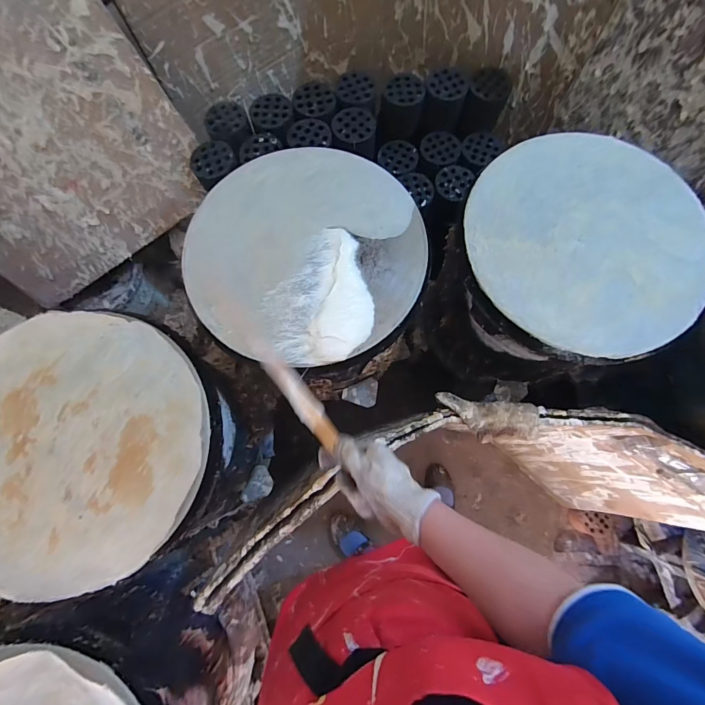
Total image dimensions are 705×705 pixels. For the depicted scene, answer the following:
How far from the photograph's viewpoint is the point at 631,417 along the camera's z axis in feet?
2.031

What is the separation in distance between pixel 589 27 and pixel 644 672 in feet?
3.391

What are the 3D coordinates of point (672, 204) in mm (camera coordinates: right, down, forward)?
(526, -244, 615)

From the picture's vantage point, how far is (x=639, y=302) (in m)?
0.568

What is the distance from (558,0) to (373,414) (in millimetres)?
1197

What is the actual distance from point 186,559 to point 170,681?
366 mm

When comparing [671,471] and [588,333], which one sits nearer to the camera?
[588,333]

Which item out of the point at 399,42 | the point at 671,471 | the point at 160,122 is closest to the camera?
the point at 671,471

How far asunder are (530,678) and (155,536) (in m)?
0.457

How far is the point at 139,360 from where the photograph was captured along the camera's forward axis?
548 mm

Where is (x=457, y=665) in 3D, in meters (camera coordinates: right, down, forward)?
(0.062, 0.185, 0.221)

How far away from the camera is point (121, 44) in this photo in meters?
0.806

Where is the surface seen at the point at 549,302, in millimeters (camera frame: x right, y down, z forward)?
(300, -76, 568)

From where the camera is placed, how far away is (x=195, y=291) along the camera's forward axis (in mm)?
575

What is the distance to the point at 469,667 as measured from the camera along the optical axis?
22.1 centimetres

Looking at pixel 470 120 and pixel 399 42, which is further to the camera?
pixel 399 42

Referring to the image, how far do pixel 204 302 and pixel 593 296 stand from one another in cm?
59.4

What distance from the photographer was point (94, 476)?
51.1 cm

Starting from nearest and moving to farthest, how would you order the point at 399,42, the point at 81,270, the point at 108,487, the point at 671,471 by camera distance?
1. the point at 108,487
2. the point at 671,471
3. the point at 81,270
4. the point at 399,42

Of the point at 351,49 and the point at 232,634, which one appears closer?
the point at 232,634

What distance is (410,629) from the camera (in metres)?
0.363

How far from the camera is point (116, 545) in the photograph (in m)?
0.493

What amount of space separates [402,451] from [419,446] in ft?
0.207
